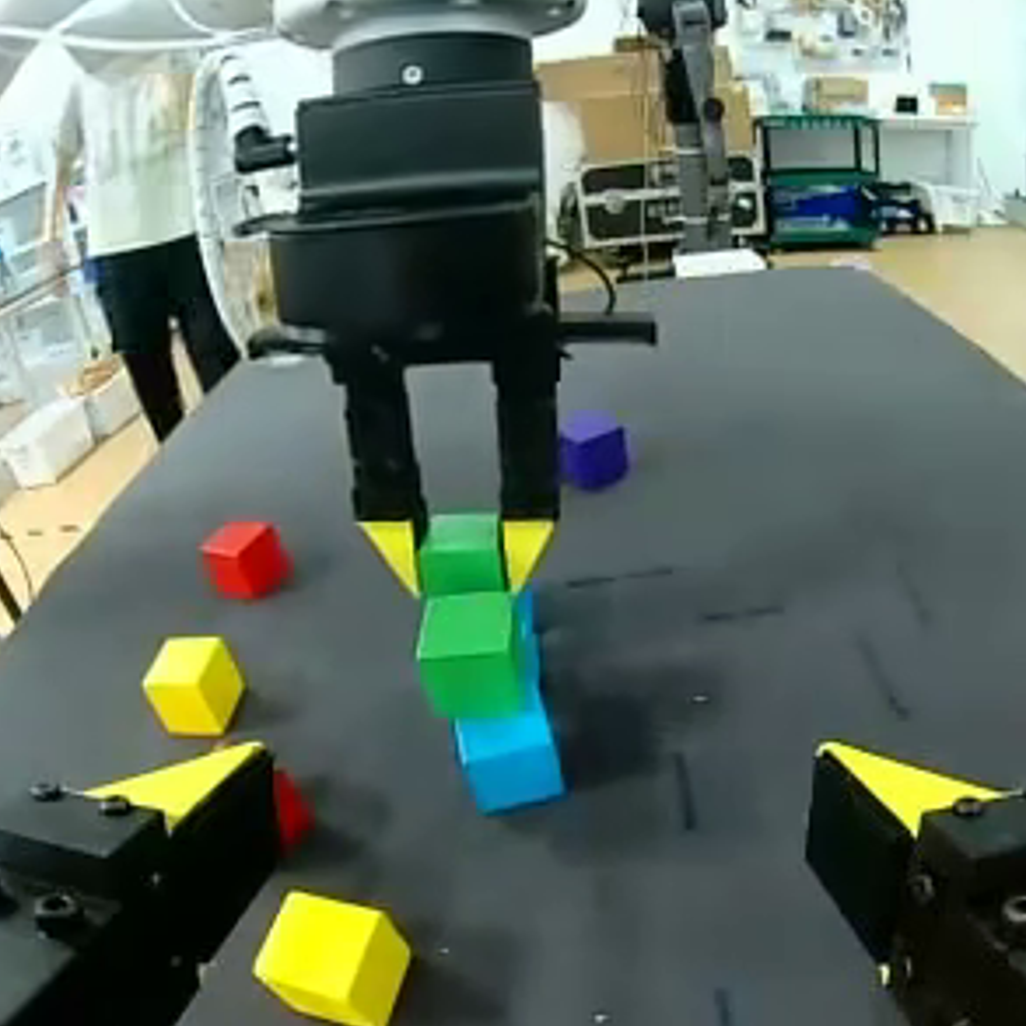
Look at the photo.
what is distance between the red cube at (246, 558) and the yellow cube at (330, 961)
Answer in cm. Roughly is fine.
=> 23 cm
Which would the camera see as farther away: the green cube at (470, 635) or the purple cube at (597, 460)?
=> the purple cube
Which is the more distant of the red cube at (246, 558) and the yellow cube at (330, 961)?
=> the red cube
